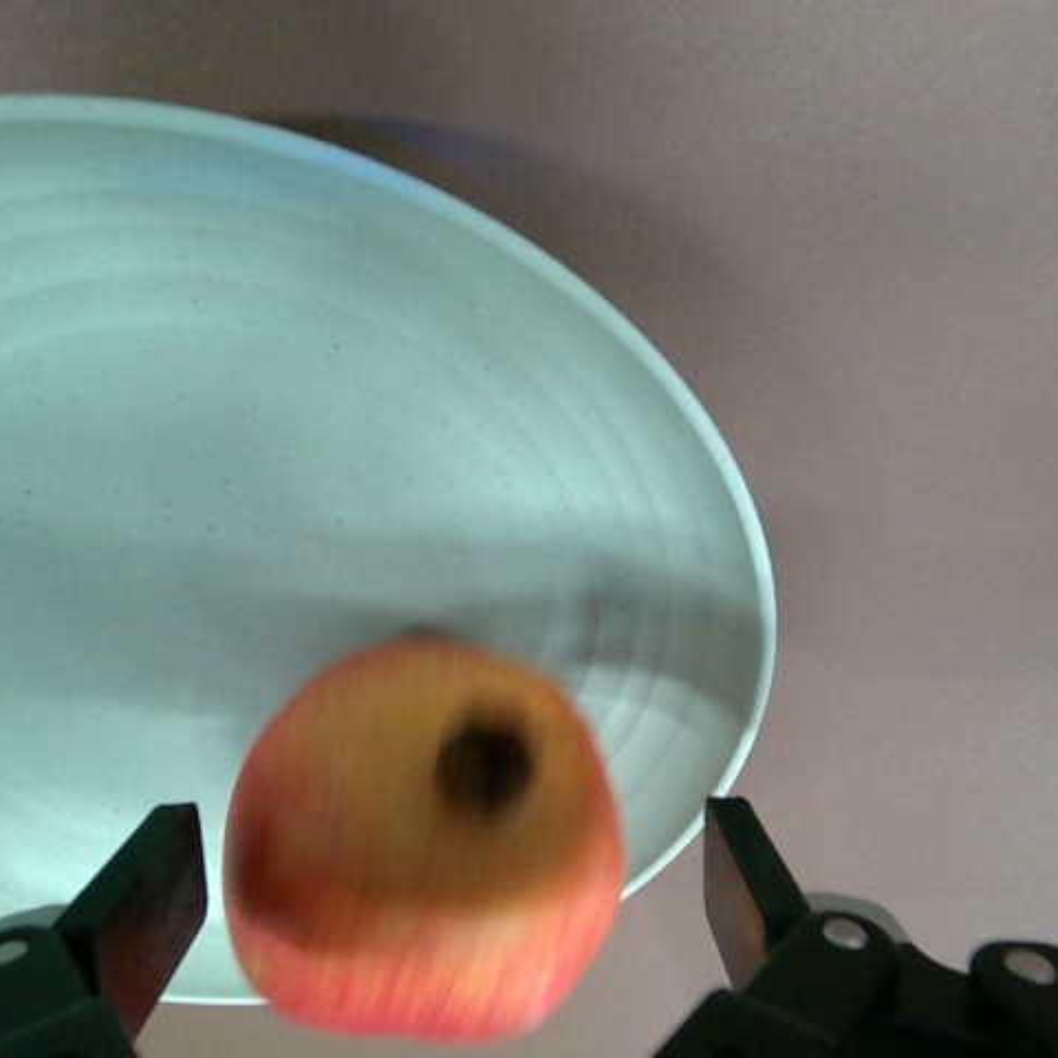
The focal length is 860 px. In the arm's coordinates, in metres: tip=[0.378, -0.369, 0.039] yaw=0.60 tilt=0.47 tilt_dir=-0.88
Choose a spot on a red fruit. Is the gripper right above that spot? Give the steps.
Red fruit: pixel (428, 838)
Where the gripper would land: (456, 843)
Offset right in the image ≈ -0.004 m
Offset up in the image ≈ 0.016 m
Image right, in the arm's axes = (cos(yaw), sin(yaw)) = (cos(0.60), sin(0.60)) = (0.825, 0.565)
Image up, in the arm's axes = (-sin(yaw), cos(yaw)) = (-0.565, 0.825)
Move = offset right · image right + offset up · image up = -0.004 · (0.825, 0.565) + 0.016 · (-0.565, 0.825) = (-0.012, 0.011) m
New position = tip + move = (0.378, -0.369) + (-0.012, 0.011) = (0.366, -0.358) m
Length of the move = √((-0.012)² + 0.011²) = 0.016 m
Lined up (within 0.02 m)? 0.016 < 0.02, so yes
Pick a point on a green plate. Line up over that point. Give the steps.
Green plate: pixel (91, 483)
Where the gripper would land: (456, 843)
Offset right in the image ≈ -0.065 m
Offset up in the image ≈ 0.060 m
Image right, in the arm's axes = (cos(yaw), sin(yaw)) = (cos(0.60), sin(0.60)) = (0.825, 0.565)
Image up, in the arm's axes = (-sin(yaw), cos(yaw)) = (-0.565, 0.825)
Move = offset right · image right + offset up · image up = -0.065 · (0.825, 0.565) + 0.060 · (-0.565, 0.825) = (-0.088, 0.013) m
New position = tip + move = (0.378, -0.369) + (-0.088, 0.013) = (0.290, -0.356) m
Length of the move = √((-0.088)² + 0.013²) = 0.089 m
Lined up already (within 0.02 m)? 0.089 ≥ 0.02, so no
